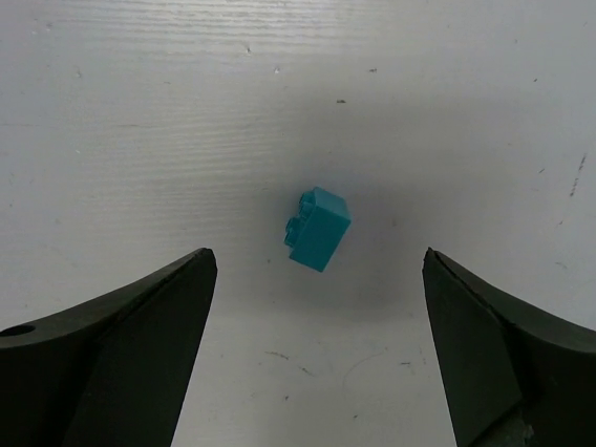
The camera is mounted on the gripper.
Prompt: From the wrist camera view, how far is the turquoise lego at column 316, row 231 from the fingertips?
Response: Around 5.3cm to the turquoise lego at column 316, row 231.

